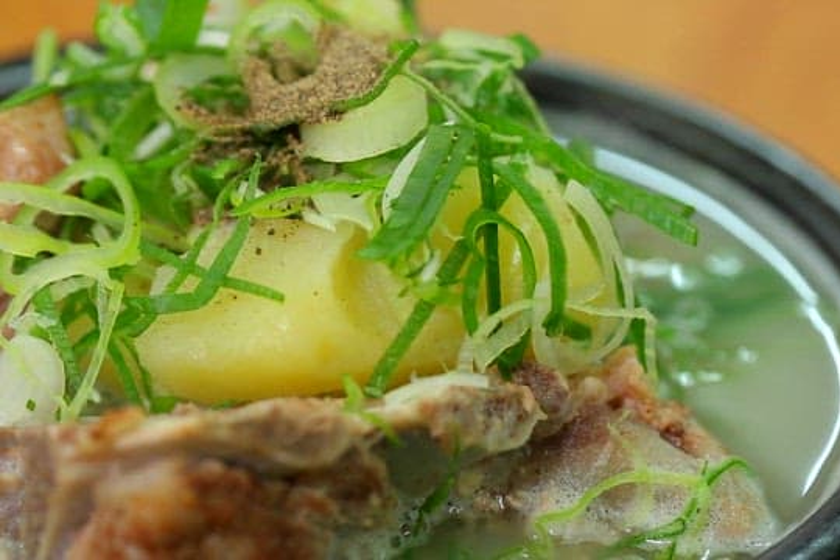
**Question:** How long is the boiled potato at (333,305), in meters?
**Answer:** 0.069 m

